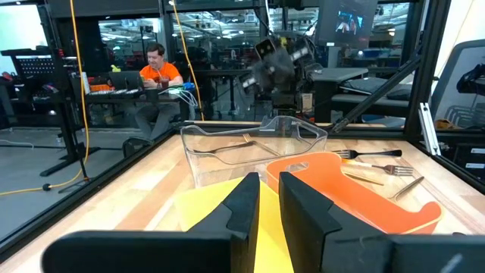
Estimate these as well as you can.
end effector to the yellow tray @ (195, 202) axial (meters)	0.207
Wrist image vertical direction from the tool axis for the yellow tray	down
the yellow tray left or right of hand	left
